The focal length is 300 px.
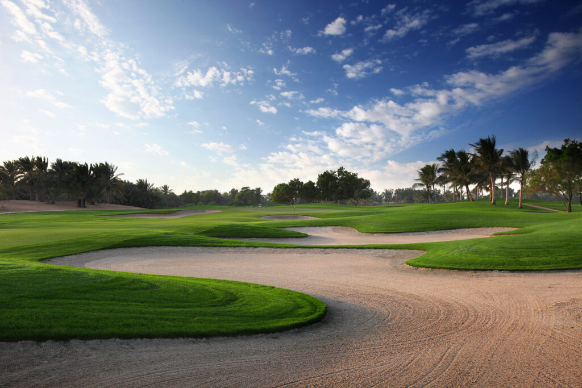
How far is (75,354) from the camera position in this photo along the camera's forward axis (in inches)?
175

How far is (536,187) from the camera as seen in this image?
137 ft

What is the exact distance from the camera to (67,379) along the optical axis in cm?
385

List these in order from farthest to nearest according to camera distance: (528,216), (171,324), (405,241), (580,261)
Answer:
1. (528,216)
2. (405,241)
3. (580,261)
4. (171,324)

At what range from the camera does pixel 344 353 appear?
505 centimetres

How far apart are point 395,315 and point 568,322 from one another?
3.40 meters

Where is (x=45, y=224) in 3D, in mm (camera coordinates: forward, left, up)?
(30656, 24748, -3033)

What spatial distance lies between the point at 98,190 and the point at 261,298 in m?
80.0

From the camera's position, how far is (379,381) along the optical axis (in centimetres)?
414

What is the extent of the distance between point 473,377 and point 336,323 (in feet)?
9.09

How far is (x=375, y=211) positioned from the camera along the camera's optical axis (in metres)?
45.4

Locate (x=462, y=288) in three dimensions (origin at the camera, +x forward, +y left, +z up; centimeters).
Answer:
(914, -514, -285)

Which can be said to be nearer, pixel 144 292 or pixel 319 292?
pixel 144 292

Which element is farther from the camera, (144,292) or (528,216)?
(528,216)

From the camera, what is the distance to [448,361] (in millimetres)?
4777

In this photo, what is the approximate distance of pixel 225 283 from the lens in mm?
9055

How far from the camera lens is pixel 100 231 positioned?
72.5 ft

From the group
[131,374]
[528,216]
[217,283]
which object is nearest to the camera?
[131,374]

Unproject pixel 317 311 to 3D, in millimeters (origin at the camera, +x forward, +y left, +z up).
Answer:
(6875, -610, -2656)

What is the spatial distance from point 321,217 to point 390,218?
414 inches

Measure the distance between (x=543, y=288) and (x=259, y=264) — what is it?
10.2 m

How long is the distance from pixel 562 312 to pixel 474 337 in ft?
9.32

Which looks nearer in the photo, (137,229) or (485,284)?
(485,284)
